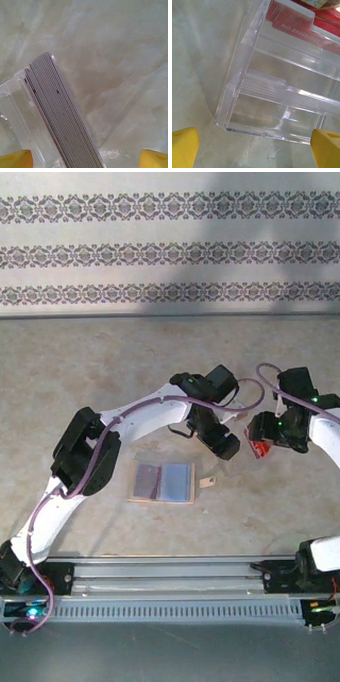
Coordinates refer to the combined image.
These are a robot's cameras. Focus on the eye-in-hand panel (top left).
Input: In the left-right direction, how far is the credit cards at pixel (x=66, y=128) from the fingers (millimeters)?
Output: Roughly 11mm left.
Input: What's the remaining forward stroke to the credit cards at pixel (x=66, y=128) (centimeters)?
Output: Approximately 0.7cm.
